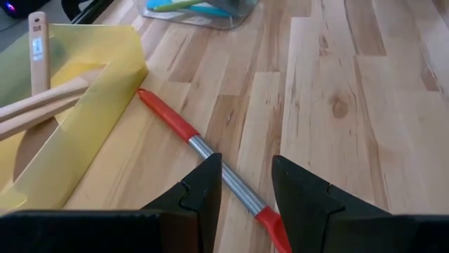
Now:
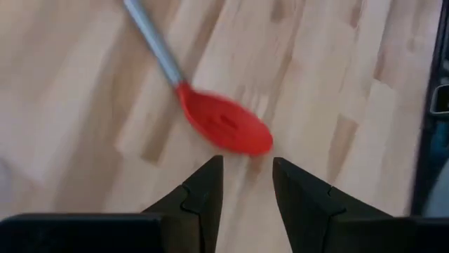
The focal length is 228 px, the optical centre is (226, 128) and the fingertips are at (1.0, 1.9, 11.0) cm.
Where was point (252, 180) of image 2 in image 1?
out of view
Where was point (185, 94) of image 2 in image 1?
[270, 220]
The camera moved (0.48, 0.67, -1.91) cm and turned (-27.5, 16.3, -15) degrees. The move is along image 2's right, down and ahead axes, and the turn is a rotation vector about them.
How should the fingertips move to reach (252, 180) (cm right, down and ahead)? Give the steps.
Match in image 1: out of view, so can't triangulate
Depth ≈ 25.1 cm
Right of the camera = (x - centre x) × depth / focal length = (252 - 226) × 25.1 / 228 = 2.9 cm
Down from the camera = (y - centre y) × depth / focal length = (180 - 128) × 25.1 / 228 = 5.7 cm
Offset = (right, down, depth) - fingertips = (2.9, 5.7, 25.1) - (1.0, 1.9, 11.0) = (1.9, 3.8, 14.1) cm
Would the fingertips close on that exact spot? no
